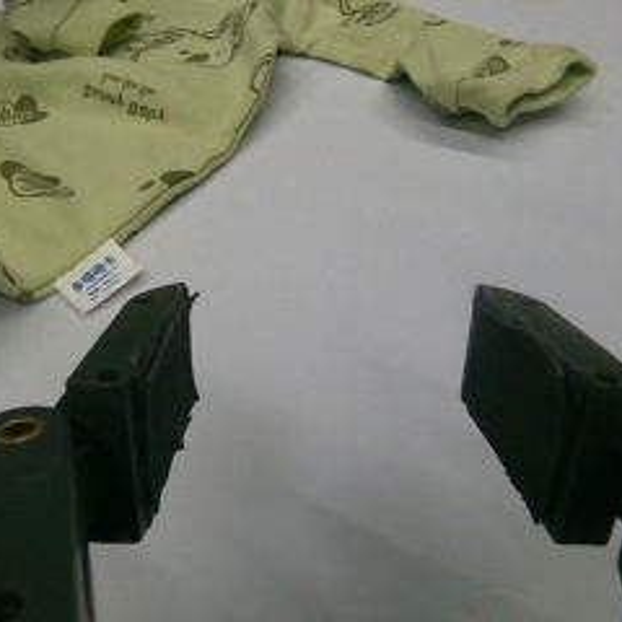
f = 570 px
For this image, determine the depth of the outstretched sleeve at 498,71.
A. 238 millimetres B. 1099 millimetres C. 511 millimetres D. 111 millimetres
A

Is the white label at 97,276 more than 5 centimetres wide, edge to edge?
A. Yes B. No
B

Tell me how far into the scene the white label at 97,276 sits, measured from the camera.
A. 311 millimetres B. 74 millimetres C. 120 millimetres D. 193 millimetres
D

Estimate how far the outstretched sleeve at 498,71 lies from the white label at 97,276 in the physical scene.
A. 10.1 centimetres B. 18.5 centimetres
B

